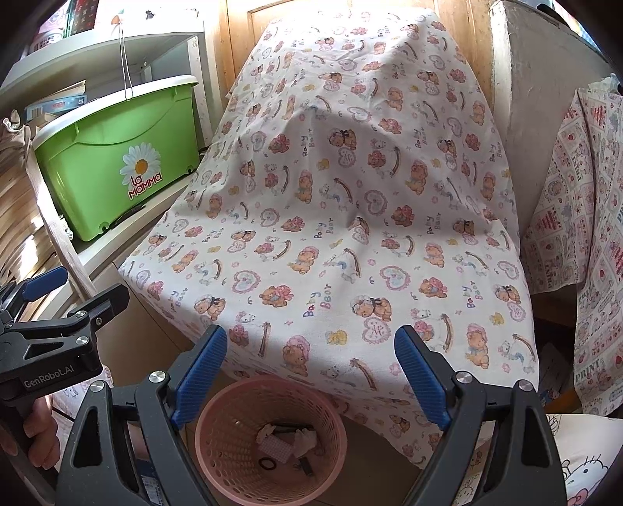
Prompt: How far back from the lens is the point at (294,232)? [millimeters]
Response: 328

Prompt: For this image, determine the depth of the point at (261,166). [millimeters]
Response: 345

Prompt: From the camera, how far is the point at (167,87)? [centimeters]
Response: 35.8

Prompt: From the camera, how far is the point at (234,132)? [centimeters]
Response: 41.4

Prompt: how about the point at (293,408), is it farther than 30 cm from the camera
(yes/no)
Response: Yes.

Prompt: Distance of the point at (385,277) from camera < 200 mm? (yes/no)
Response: No.

